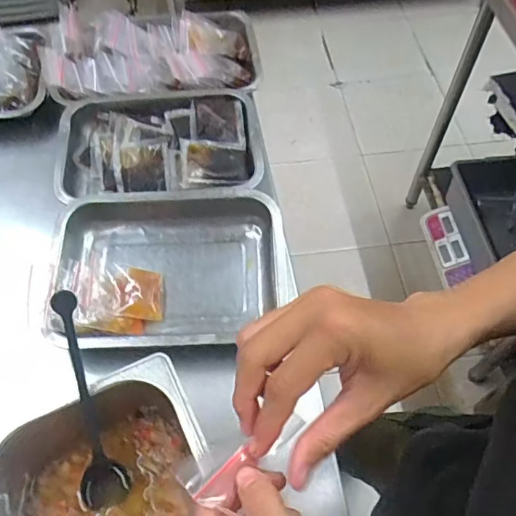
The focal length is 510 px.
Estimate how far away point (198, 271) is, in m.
0.554
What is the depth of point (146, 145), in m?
0.657
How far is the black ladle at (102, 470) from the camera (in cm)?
43.0
